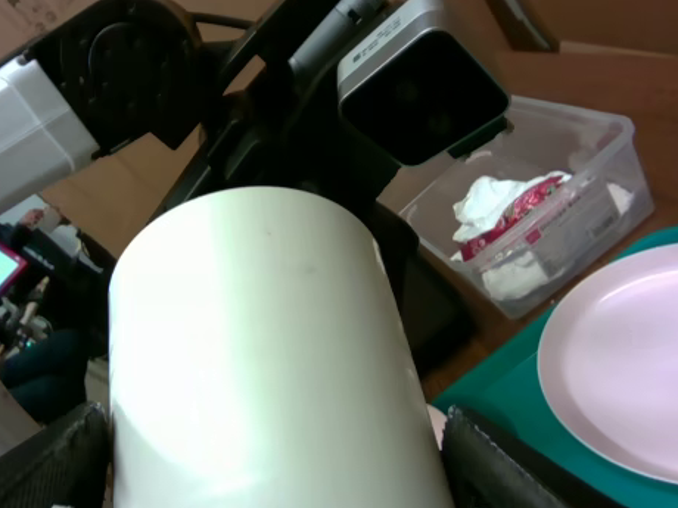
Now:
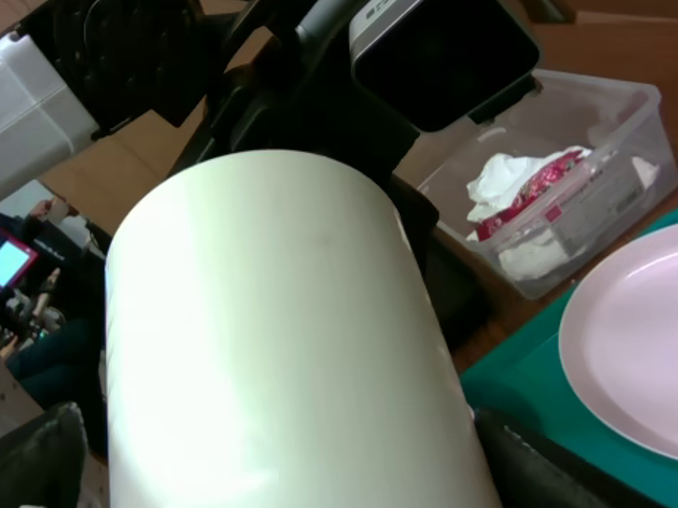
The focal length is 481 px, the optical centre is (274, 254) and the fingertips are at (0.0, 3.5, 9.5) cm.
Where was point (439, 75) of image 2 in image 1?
[418, 113]
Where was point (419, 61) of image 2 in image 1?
[399, 99]
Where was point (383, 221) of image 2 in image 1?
[362, 254]
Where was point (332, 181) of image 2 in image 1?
[317, 217]
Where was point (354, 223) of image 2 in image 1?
[331, 254]
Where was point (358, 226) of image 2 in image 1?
[335, 256]
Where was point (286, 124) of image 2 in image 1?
[278, 156]
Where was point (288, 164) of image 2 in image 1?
[278, 200]
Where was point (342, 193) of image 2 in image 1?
[325, 228]
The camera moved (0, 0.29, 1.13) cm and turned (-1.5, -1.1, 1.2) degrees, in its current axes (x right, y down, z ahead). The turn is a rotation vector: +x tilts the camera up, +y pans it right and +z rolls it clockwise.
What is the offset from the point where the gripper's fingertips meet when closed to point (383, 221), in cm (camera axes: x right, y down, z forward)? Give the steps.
Match in image 1: (362, 254)
Lens distortion: small
Without the rotation = (362, 254) rotated by (1.5, 1.1, -1.2) degrees = (371, 239)
Shift in y = 239 - 221 = 18 px
Pixels from centre = 239 - 254 = -15 px
Depth = (focal length · move down - pixels from centre · move ahead) / shift = (481 · 0.29 - (-15) · 1.13) / 18 = (139.49 - (-16.95)) / 18 = 156.44 / 18 = 8.7 cm
Right of the camera = (x - centre x) · depth / focal length = (383 - 274) · 8.7 / 481 = 2.0 cm
Down from the camera = (y - centre y) · depth / focal length = (221 - 254) · 8.7 / 481 = -0.6 cm
Offset = (right, down, depth) - fingertips = (2.0, -0.6, 8.7) - (0.0, 3.5, 9.5) = (2.0, -4.1, -0.8) cm
Between the fingers? no
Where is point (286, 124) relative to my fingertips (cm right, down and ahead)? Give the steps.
Match in image 1: (278, 156)
Lens distortion: small
Without the rotation = (278, 156) rotated by (1.5, 1.1, -1.2) degrees = (285, 143)
Shift in y = 143 - 124 = 19 px
Pixels from centre = 143 - 254 = -111 px
Depth = (focal length · move down - pixels from centre · move ahead) / shift = (481 · 0.29 - (-111) · 1.13) / 19 = (139.49 - (-125.43)) / 19 = 264.92 / 19 = 13.9 cm
Right of the camera = (x - centre x) · depth / focal length = (286 - 274) · 13.9 / 481 = 0.3 cm
Down from the camera = (y - centre y) · depth / focal length = (124 - 254) · 13.9 / 481 = -3.8 cm
Offset = (right, down, depth) - fingertips = (0.3, -3.8, 13.9) - (0.0, 3.5, 9.5) = (0.3, -7.3, 4.4) cm
Between the fingers? no
